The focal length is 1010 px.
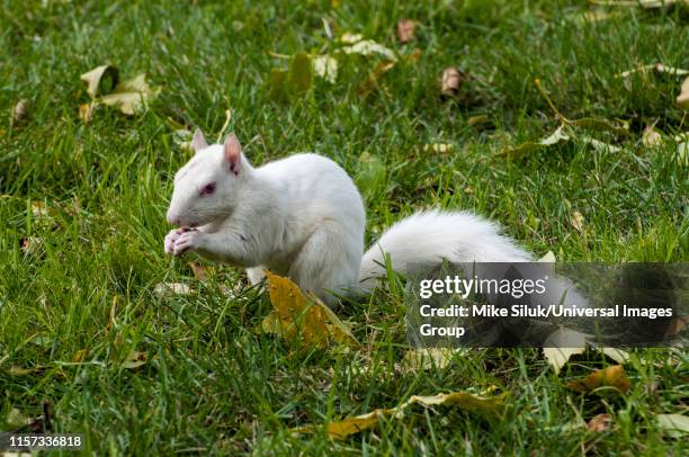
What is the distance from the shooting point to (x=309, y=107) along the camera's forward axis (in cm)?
346

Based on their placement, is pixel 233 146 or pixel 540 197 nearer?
pixel 233 146

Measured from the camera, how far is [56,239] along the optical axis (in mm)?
2748

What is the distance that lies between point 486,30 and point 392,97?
664 millimetres

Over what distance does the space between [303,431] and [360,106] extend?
1692 mm

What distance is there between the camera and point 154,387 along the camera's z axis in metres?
2.12

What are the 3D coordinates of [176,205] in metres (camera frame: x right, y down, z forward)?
(-0.39, -0.05, 2.33)

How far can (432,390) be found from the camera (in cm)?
211

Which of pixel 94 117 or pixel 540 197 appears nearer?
pixel 540 197

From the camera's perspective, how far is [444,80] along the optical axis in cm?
362

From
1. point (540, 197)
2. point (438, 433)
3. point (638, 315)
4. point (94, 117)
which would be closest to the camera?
point (438, 433)

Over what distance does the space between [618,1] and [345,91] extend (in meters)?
1.22

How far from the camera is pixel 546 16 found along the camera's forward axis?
4.09 m

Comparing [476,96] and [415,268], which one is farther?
[476,96]

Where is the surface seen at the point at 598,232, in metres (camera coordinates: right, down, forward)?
(0.68, 0.01, 2.72)

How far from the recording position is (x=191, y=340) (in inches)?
90.7

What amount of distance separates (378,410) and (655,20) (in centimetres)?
249

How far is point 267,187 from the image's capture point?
2443mm

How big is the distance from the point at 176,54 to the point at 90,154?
76cm

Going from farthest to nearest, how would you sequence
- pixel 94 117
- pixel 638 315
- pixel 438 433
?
1. pixel 94 117
2. pixel 638 315
3. pixel 438 433

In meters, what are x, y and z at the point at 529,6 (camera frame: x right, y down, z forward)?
(0.77, -0.92, 4.18)

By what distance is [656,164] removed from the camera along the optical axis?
2.95m

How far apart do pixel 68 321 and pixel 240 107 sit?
4.41ft
